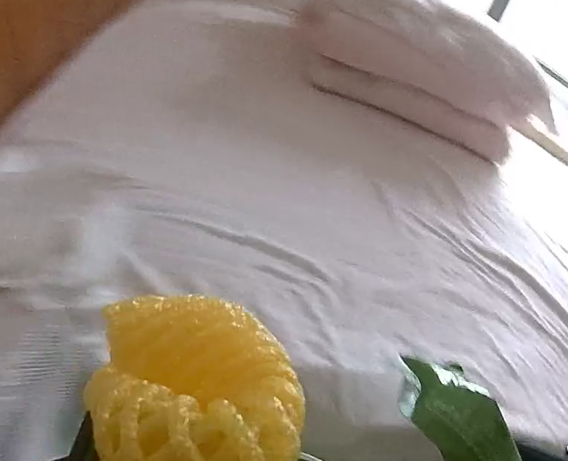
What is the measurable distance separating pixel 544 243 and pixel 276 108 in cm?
78.0

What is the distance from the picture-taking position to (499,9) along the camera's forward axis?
2009 millimetres

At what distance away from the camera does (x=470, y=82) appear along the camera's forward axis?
1086 mm

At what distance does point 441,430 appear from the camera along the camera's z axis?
0.149 meters

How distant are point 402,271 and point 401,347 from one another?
16.4 centimetres

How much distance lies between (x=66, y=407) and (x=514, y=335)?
2.713ft

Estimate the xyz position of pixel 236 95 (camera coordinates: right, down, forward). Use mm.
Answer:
(-99, -318, 1039)

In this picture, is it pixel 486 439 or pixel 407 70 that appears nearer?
pixel 486 439

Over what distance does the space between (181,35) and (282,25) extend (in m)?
0.398

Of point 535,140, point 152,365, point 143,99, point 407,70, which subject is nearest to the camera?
point 152,365

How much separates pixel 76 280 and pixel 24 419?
8.3 centimetres

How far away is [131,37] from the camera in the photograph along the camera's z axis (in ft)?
3.657

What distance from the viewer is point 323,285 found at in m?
0.720

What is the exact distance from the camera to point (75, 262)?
9.53 inches

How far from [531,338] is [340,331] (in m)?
0.464

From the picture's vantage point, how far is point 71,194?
267 millimetres

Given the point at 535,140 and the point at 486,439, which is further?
the point at 535,140

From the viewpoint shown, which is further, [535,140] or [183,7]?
[535,140]

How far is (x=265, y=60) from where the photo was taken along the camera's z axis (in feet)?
3.989

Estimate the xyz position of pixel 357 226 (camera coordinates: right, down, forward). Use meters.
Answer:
(0.137, -0.011, 0.852)

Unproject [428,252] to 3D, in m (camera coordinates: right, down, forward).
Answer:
(0.287, 0.034, 0.875)

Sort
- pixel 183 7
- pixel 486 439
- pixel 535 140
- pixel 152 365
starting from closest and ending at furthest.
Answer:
pixel 152 365, pixel 486 439, pixel 183 7, pixel 535 140

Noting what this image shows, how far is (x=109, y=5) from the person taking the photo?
1121mm
